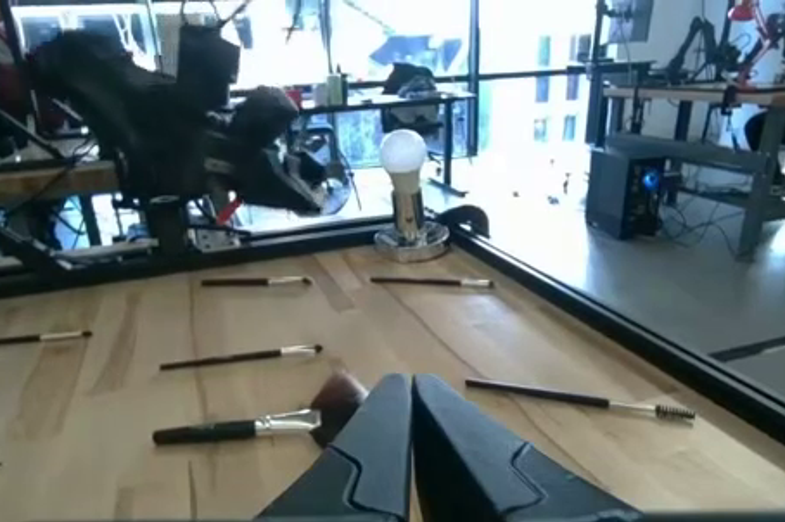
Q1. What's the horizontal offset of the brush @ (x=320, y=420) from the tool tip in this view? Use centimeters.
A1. Something like 4.3 centimeters to the left.

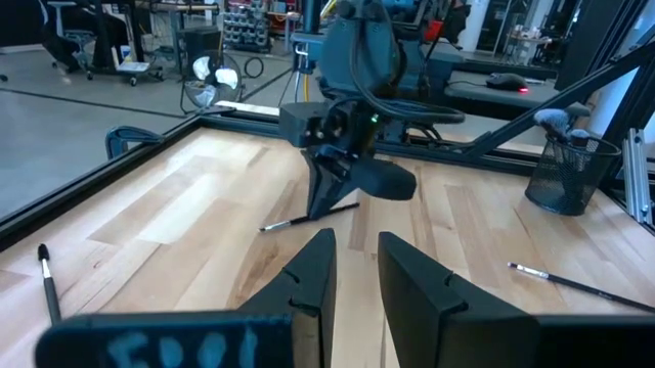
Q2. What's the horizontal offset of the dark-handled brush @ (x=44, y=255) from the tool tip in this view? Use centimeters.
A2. Something like 27.9 centimeters to the left.

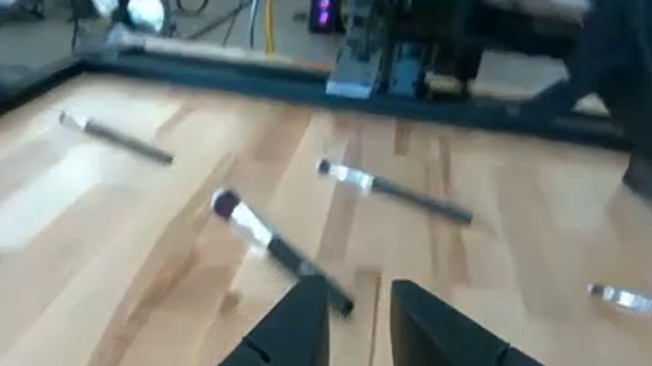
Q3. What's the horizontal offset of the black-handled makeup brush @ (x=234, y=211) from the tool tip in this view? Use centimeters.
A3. Something like 7.0 centimeters to the left.

